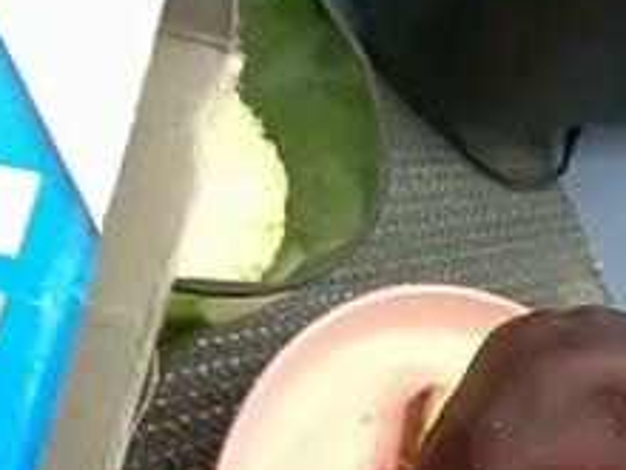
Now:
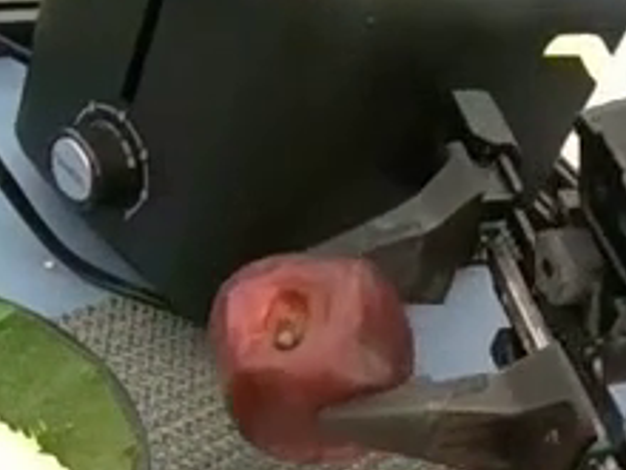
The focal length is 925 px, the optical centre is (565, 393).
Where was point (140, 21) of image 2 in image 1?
out of view
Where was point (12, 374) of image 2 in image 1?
[271, 45]
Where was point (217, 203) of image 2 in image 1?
out of view
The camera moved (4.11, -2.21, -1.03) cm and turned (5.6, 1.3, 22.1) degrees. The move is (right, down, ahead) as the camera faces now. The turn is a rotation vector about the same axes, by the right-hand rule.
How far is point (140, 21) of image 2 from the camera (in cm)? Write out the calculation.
In image 1: out of view, so can't triangulate
Depth ≈ 29.7 cm
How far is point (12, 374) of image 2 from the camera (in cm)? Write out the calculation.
In image 1: (271, 45)
Lens distortion: small
With the camera's turn undone = (271, 45) rotated by (-5.6, -1.3, -22.1) degrees = (165, 276)
Shift in x = 165 - 12 = 153 px
Pixels from centre = 165 - 565 = -400 px
Depth = (focal length × move right - pixels from centre × move ahead) / shift = (925 × 4.11 - (-400) × (-1.03)) / 153 = (3801.75 - 412) / 153 = 3389.75 / 153 = 22.2 cm
